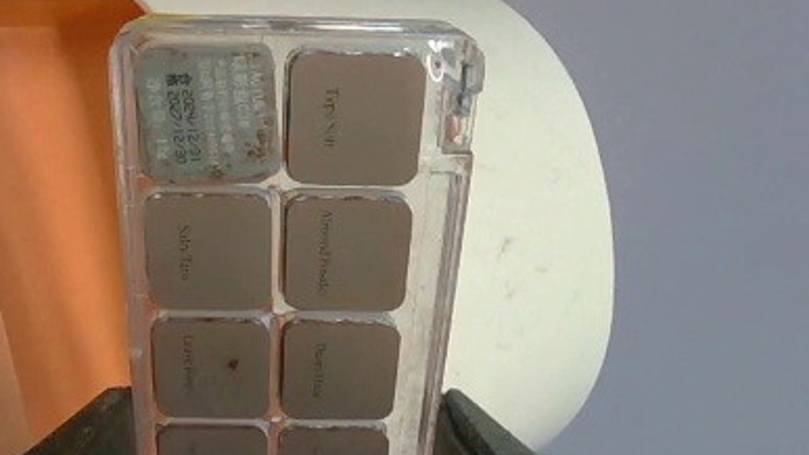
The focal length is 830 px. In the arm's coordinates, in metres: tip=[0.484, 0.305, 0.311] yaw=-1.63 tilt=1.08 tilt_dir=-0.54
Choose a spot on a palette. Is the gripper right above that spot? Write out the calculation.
Palette: pixel (297, 149)
Going straight down, the gripper lands at: (284, 405)
Offset right in the picture ≈ -0.020 m
Offset up in the picture ≈ 0.040 m
Picture right, in the arm's axes = (cos(yaw), sin(yaw)) = (cos(-1.63), sin(-1.63)) = (-0.059, -0.998)
Picture up, in the arm's axes = (-sin(yaw), cos(yaw)) = (0.998, -0.059)
Move = offset right × picture right + offset up × picture up = -0.020 × (-0.059, -0.998) + 0.040 × (0.998, -0.059) = (0.041, 0.018) m
Target = tip + move = (0.484, 0.305) + (0.041, 0.018) = (0.525, 0.323) m
Length of the move = √(0.041² + 0.018²) = 0.045 m
Lined up (within 0.02 m)? 0.045 ≥ 0.02, so no
